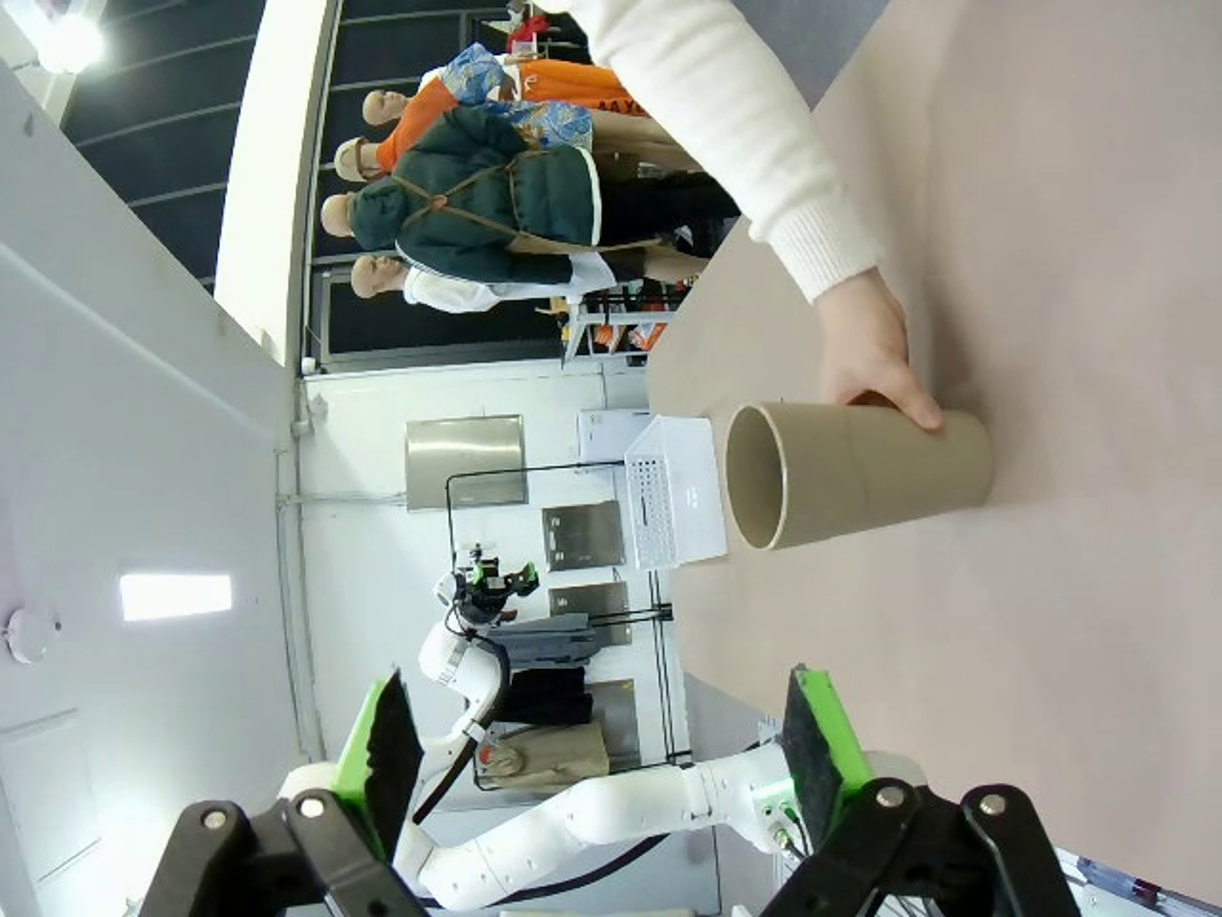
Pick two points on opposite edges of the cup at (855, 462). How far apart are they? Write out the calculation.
Actual size ≈ 7.2 cm
Edge pixels: (845, 408), (869, 528)
Size in pixels = √((869 − 845)² + (528 − 408)²) = 122 px
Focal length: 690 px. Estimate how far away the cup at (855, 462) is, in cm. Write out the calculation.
Distance from the camera = focal length × actual size ÷ size in pixels = 690 × 7.2 ÷ 122 = 40.7 cm
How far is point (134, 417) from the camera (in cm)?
222.4
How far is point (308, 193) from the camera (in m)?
3.968
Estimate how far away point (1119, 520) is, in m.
0.296
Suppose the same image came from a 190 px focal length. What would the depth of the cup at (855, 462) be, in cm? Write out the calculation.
Distance from the camera = focal length × actual size ÷ size in pixels = 190 × 7.2 ÷ 122 = 11.2 cm
